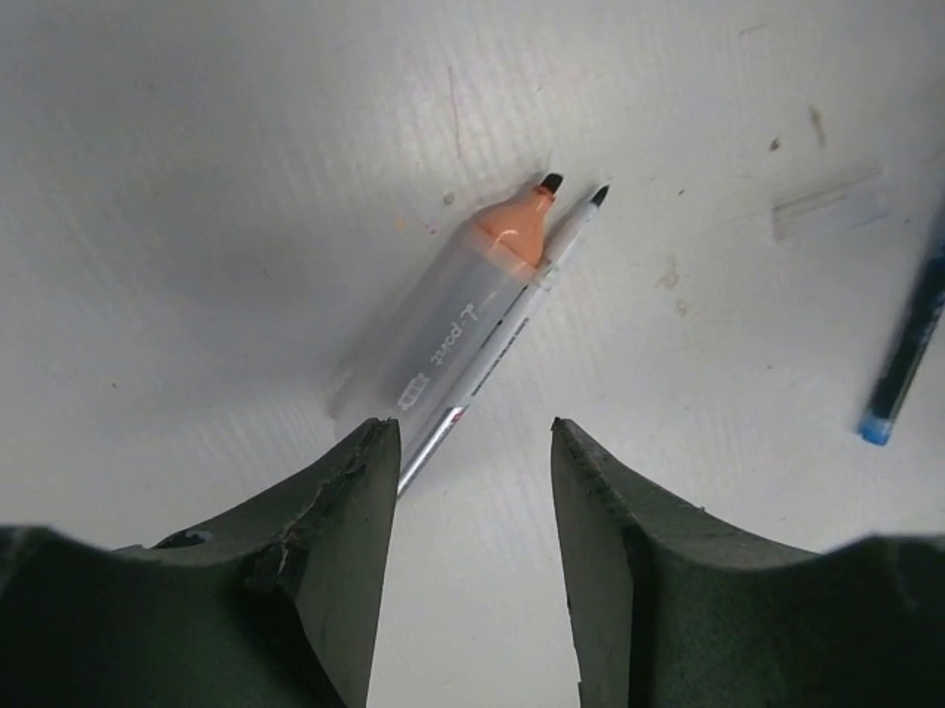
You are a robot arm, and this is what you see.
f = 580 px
Question: How far off is the blue pen at column 920, row 320 from the hand's fingertips, in millimetres?
Answer: 194

Question: What is the forward (approach-axis) distance from the jaw tips to the white pen at column 563, row 244, in millimetres?
Answer: 65

Question: Would a move to the left bring the gripper in line with the white pen at column 563, row 244? Reply YES or NO.
Answer: NO

